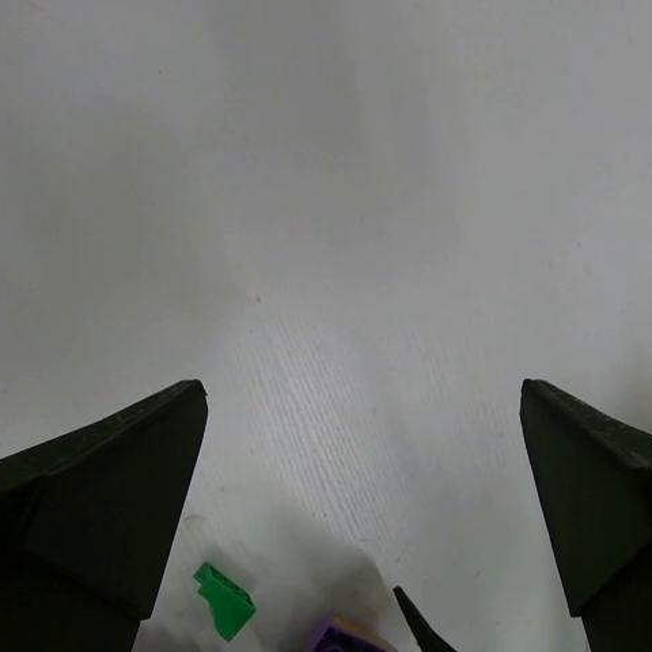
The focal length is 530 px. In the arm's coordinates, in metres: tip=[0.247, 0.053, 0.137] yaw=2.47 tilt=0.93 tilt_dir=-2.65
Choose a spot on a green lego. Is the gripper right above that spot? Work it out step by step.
Green lego: at (232, 607)
Going straight down, the gripper lands at: (245, 351)
Error right in the picture ≈ -0.012 m
Error up in the picture ≈ -0.123 m
Picture right, in the arm's axes = (cos(yaw), sin(yaw)) = (cos(2.47), sin(2.47)) = (-0.783, 0.622)
Picture up, in the arm's axes = (-sin(yaw), cos(yaw)) = (-0.622, -0.783)
Move = error right × picture right + error up × picture up = -0.012 × (-0.783, 0.622) + (-0.123) × (-0.622, -0.783) = (0.086, 0.089) m
Target = tip + move = (0.247, 0.053) + (0.086, 0.089) = (0.333, 0.142) m
Length of the move = √(0.086² + 0.089²) = 0.124 m
Lined up (within 0.02 m)? 0.124 ≥ 0.02, so no
